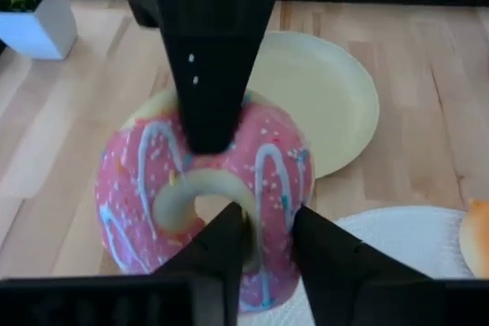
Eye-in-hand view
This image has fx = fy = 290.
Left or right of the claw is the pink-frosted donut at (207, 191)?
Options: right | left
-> left
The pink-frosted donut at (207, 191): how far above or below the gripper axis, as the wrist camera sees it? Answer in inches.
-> Up: 0.5in
